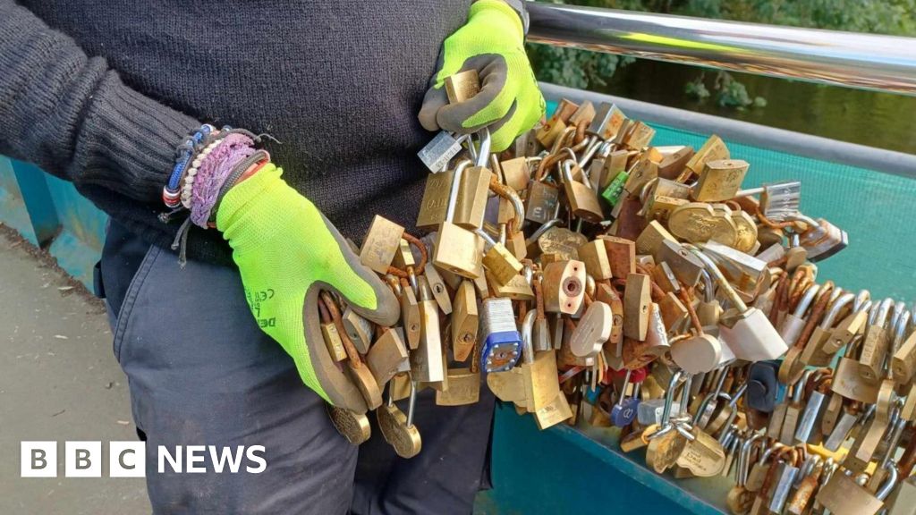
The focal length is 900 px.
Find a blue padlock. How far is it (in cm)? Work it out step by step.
Pixel: (498, 336)
Edge pixels: (497, 299), (500, 371)
Apparent size = √((500 − 497)² + (371 − 299)²) = 72 px
True size ≈ 5.2 cm
Depth = focal length × true size / apparent size = 900 × 5.2 / 72 = 65.0 cm
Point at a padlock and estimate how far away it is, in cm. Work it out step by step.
Pixel: (457, 242)
Edge pixels: (455, 171), (462, 276)
Apparent size = √((462 − 455)² + (276 − 171)²) = 105 px
True size ≈ 7.4 cm
Depth = focal length × true size / apparent size = 900 × 7.4 / 105 = 63.4 cm
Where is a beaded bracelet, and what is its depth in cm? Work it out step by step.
Pixel: (183, 163)
Edge pixels: (165, 204), (203, 123)
Apparent size = √((203 − 165)² + (204 − 123)²) = 89 px
True size ≈ 6.2 cm
Depth = focal length × true size / apparent size = 900 × 6.2 / 89 = 62.7 cm
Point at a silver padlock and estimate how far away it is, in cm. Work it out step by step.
Pixel: (744, 323)
Edge pixels: (689, 244), (768, 358)
Apparent size = √((768 − 689)² + (358 − 244)²) = 139 px
True size ≈ 10.1 cm
Depth = focal length × true size / apparent size = 900 × 10.1 / 139 = 65.4 cm
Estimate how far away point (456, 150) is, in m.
0.704
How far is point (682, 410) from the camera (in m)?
0.738
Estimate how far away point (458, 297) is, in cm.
64.2
